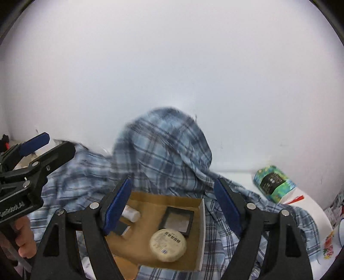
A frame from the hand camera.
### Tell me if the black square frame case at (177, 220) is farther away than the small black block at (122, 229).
Yes

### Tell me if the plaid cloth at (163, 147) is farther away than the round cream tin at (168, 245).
Yes

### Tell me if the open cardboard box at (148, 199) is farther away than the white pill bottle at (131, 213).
Yes

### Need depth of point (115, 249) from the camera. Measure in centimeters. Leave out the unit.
20.8

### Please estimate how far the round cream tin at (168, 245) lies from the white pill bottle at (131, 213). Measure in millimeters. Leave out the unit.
124

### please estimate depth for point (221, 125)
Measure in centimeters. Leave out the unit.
38.1

